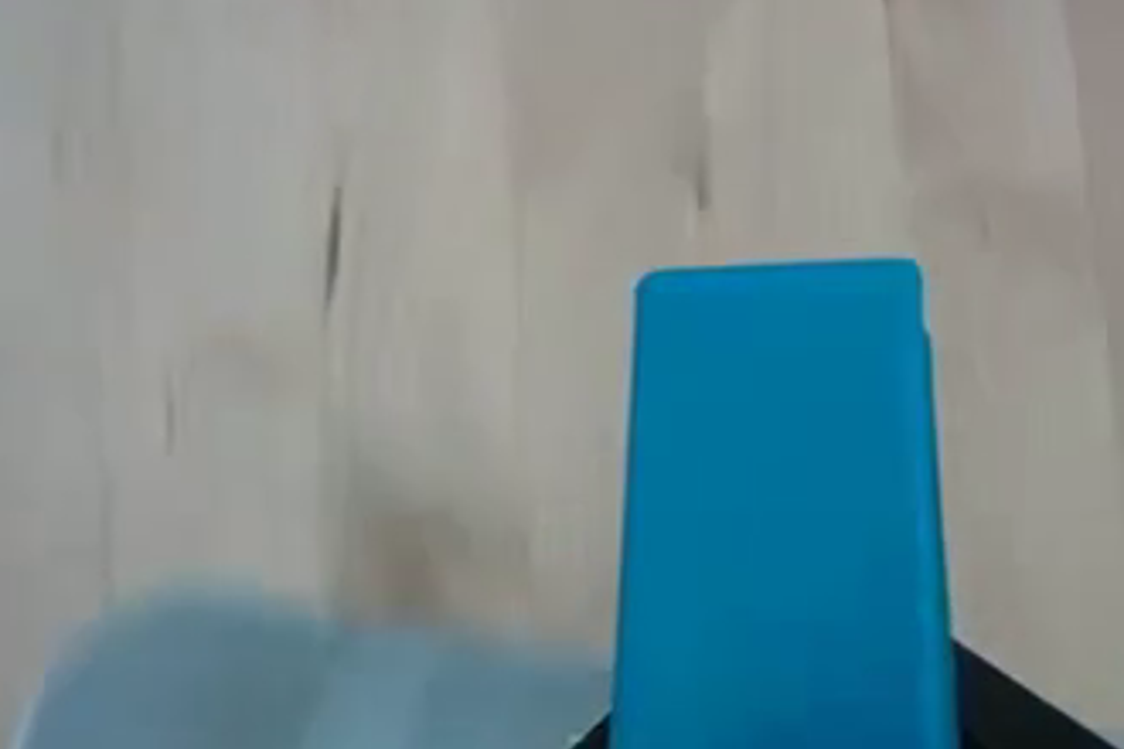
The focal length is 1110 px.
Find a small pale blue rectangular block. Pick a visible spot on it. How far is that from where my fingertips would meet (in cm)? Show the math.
Where the fingertips would meet: at (810, 674), depth ≈ 11.0 cm
Small pale blue rectangular block: at (785, 662), depth ≈ 6.3 cm
Ahead = object depth - fingertip depth = 6.3 - 11.0 = -4.7 cm
Right of the fingertips ≈ -0.6 cm
Down from the fingertips ≈ -0.9 cm
Total distance = √(ahead² + right² + down²) = √((-4.7)² + (-0.6)² + (-0.9)²) = 4.8 cm
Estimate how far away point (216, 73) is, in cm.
26.5
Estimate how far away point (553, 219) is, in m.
0.27
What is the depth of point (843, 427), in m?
0.07
